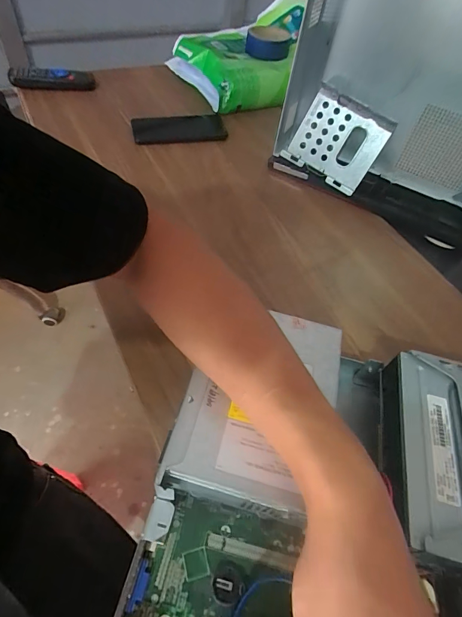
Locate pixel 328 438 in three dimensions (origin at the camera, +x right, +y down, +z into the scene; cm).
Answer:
(5.2, 7.0, 19.3)

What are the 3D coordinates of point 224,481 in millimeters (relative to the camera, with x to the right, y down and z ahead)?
(-4, 111, 230)

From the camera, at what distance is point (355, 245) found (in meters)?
0.505

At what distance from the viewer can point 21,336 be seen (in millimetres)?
1139

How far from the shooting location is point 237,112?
2.397 ft

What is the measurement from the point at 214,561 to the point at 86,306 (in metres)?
1.105

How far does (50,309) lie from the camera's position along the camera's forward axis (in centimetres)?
119.9

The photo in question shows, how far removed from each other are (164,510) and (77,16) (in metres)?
1.333

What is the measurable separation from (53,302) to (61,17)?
860 mm

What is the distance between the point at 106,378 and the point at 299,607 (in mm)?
1032

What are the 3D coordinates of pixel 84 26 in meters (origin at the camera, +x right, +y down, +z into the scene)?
(-0.436, -0.836, 1.068)

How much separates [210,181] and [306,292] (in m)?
0.239

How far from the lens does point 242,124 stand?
2.296 ft

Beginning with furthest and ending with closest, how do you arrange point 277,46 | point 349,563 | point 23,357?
point 23,357, point 277,46, point 349,563

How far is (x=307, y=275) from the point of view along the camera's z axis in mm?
466

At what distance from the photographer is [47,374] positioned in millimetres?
1104

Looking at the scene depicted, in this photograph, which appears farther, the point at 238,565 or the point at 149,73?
the point at 149,73

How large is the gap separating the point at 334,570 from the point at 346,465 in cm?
4.6

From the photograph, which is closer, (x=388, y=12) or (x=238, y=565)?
(x=238, y=565)

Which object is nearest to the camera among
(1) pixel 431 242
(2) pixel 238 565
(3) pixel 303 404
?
(3) pixel 303 404

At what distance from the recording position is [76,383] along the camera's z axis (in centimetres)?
110.0

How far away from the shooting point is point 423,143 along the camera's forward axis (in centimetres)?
56.4

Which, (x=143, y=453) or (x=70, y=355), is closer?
(x=143, y=453)
